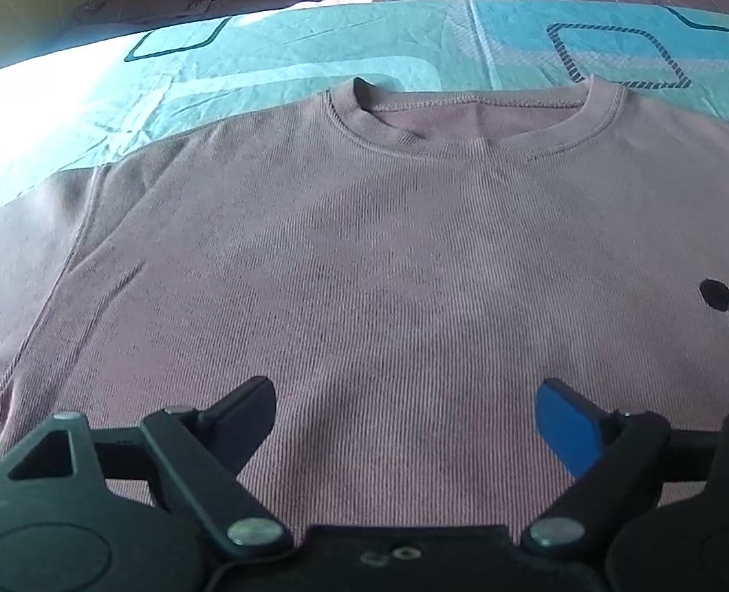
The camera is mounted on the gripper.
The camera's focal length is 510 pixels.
Question: Along the viewing direction, how far away is pixel (282, 62)?
Answer: 389 mm

Question: For the log: distance between the bedspread at (8, 107) and pixel (267, 313)?
Answer: 468 mm

